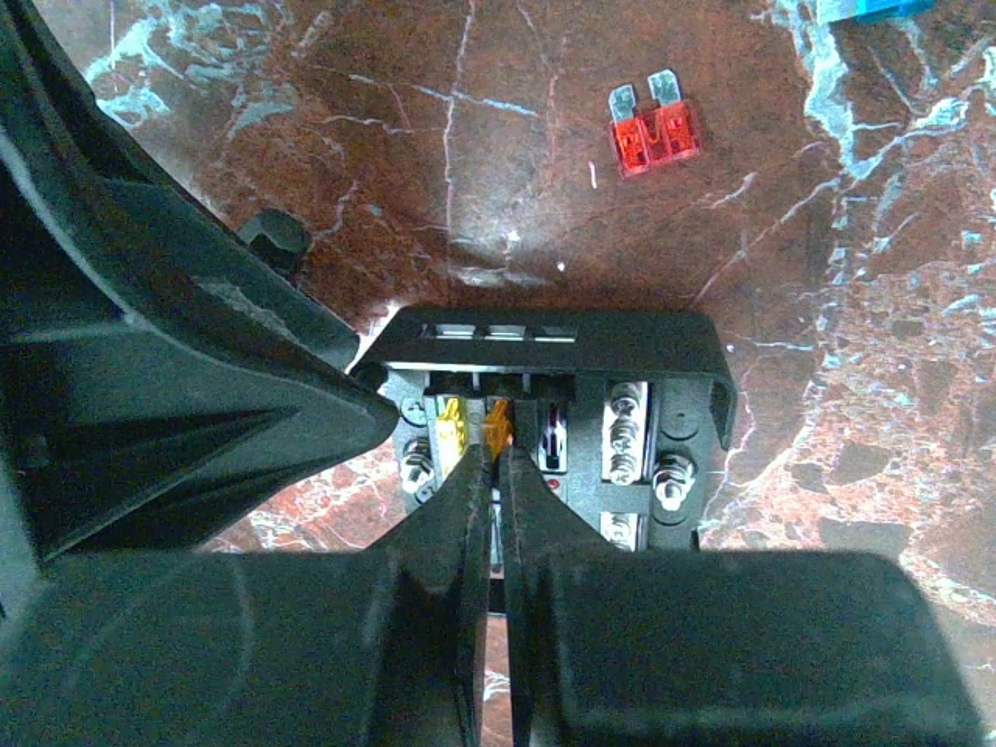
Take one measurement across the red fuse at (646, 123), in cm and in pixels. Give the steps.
Real size ~ 1.7 cm
Endpoints: (612, 134), (690, 110)
Size in the image = sqrt((690 - 612)**2 + (134 - 110)**2) = 82 px
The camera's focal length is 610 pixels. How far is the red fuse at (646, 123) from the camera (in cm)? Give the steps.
Distance = focal length * real size / size in the image = 610 * 1.7 / 82 = 12.6 cm
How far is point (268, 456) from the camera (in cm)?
12.9
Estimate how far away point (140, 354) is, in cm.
9.0
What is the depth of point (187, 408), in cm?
10.5
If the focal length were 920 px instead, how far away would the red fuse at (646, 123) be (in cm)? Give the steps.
Distance = focal length * real size / size in the image = 920 * 1.7 / 82 = 19.1 cm
